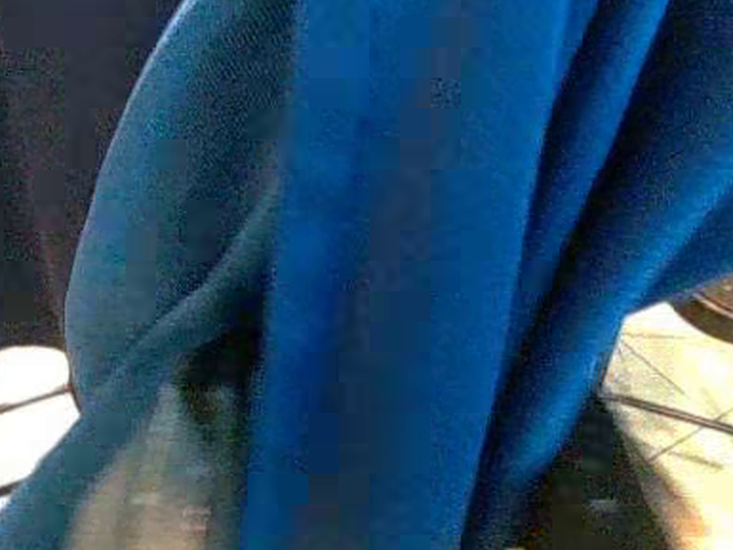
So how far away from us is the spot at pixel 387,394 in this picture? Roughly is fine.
Looks like 7 cm.
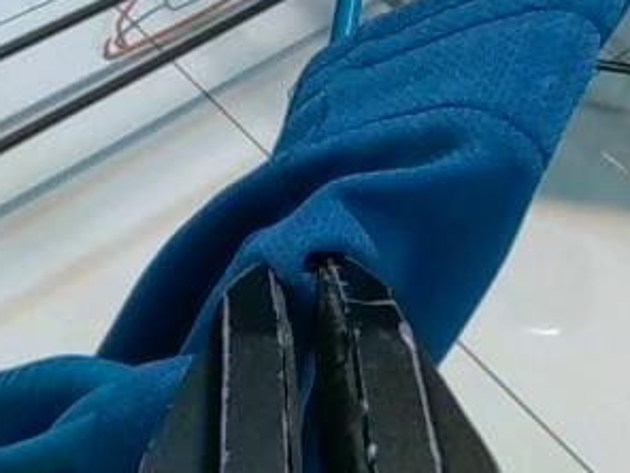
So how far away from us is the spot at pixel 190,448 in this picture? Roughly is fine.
Looks like 8 cm.
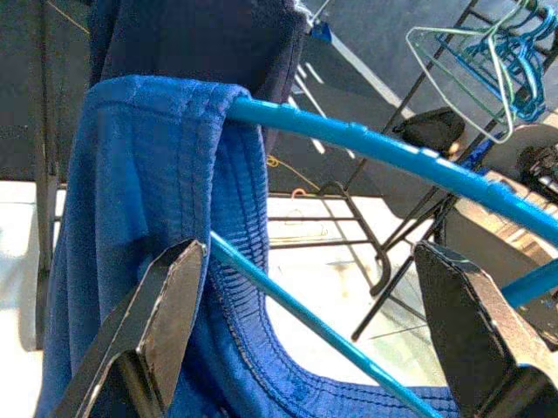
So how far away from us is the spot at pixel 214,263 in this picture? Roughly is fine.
Looks like 12 cm.
